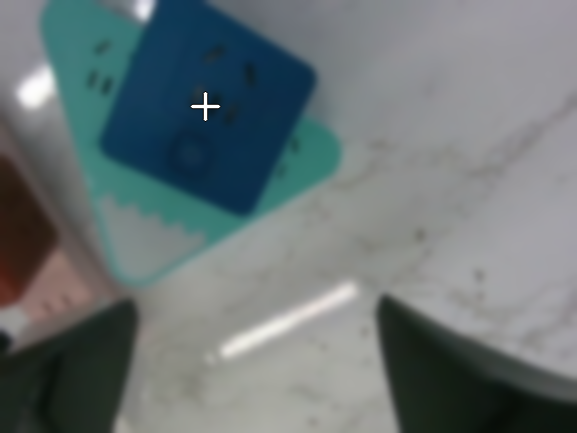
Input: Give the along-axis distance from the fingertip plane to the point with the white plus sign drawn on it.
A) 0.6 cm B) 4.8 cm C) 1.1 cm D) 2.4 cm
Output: B
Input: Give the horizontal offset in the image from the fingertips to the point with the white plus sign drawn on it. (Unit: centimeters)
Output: Left by 1.6 cm.
